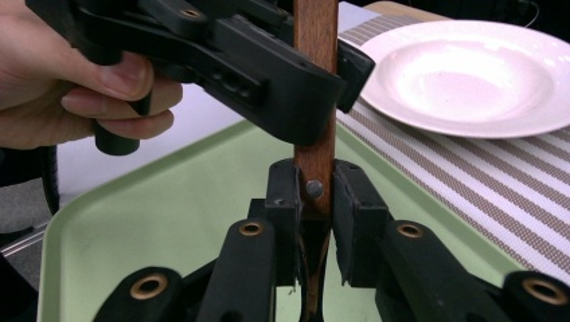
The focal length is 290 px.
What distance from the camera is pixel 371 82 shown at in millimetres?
291

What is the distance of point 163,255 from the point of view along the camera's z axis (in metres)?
0.22

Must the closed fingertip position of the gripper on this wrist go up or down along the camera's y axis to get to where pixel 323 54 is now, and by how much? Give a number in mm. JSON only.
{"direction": "up", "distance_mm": 38}

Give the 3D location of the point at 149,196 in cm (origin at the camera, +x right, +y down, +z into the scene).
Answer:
(-12.2, 3.3, 26.4)

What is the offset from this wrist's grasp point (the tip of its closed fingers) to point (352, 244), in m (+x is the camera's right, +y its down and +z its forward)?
(0.008, 0.014, -0.040)

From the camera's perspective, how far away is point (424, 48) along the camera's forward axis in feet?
1.12

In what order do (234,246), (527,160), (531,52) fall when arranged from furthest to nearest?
(531,52)
(527,160)
(234,246)

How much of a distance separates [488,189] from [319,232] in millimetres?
198

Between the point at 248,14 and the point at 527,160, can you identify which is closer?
the point at 248,14

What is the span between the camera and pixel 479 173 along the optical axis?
23.4 cm

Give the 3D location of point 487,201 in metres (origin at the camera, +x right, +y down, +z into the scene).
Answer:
(0.151, 0.031, 0.216)

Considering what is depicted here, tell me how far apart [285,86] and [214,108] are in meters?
0.29

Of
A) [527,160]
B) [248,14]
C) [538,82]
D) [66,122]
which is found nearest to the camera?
[248,14]

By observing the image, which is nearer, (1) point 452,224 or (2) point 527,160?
(1) point 452,224

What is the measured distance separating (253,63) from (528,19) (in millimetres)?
1594

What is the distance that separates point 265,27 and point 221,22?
0.191 ft

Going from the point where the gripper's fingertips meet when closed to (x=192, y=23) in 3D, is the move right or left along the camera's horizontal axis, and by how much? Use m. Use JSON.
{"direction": "left", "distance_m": 0.034}

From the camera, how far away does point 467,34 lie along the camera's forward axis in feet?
1.08

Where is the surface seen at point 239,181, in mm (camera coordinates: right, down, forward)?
(-40, 19, 262)

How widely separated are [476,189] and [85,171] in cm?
36.7

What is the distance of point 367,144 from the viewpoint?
0.27 metres

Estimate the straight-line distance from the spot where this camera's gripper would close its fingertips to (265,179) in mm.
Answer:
151

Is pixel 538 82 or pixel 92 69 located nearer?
pixel 92 69

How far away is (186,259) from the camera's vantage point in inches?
8.52

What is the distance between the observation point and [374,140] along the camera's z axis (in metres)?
0.28

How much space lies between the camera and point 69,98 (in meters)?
0.14

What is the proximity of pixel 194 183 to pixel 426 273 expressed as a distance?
243 millimetres
